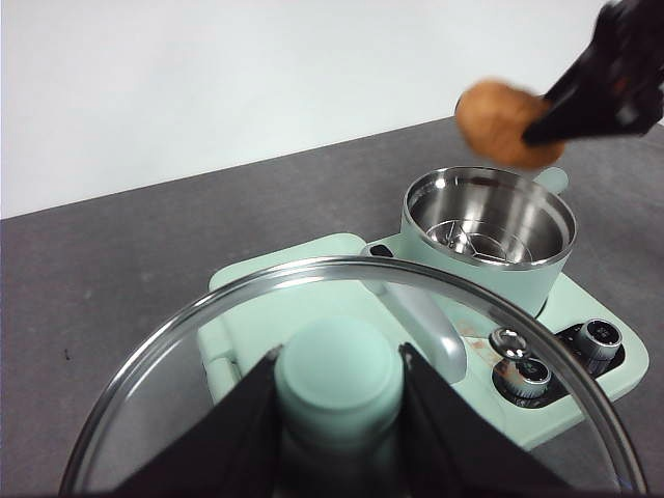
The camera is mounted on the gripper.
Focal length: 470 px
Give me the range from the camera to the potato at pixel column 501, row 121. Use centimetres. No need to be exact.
36 cm
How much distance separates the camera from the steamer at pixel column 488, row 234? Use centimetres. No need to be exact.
51 cm
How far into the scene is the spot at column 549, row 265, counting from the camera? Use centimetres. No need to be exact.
39 cm
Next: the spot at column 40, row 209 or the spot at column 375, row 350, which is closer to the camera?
the spot at column 375, row 350
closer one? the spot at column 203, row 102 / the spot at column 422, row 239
the spot at column 422, row 239
